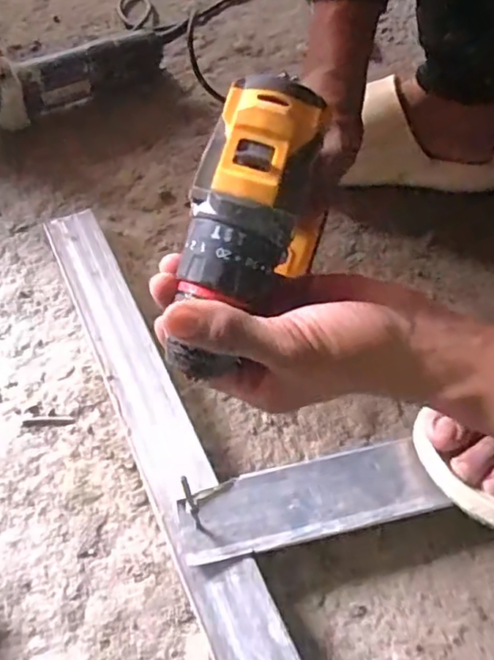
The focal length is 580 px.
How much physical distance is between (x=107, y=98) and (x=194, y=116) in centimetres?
10.0

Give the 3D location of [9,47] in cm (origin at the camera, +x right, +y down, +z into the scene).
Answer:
(-30.1, -35.7, 65.8)

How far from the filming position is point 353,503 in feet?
1.404

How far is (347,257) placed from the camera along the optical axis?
0.548 m

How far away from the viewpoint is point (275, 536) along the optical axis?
1.351ft

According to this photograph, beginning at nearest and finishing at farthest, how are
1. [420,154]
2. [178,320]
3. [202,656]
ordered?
[178,320], [202,656], [420,154]

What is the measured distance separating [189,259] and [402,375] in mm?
112

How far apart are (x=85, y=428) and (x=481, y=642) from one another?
29.3 centimetres

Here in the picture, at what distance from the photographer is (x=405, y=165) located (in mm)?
567

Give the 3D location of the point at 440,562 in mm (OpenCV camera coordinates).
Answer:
(128, 151, 440)

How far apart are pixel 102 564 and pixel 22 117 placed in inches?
16.89

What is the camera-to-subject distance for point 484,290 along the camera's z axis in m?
0.550

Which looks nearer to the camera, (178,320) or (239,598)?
(178,320)

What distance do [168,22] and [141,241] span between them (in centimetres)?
34.4

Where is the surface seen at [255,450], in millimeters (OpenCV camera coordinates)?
(4, 85, 456)

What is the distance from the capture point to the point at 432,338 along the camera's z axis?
0.920 feet

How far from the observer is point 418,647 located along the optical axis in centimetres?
41.3

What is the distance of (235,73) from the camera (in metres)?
0.665

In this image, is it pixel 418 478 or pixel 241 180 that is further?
pixel 418 478

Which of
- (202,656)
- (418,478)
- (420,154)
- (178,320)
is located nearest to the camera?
(178,320)

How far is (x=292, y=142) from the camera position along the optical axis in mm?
271

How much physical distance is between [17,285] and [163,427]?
19.0 cm

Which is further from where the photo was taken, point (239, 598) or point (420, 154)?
point (420, 154)
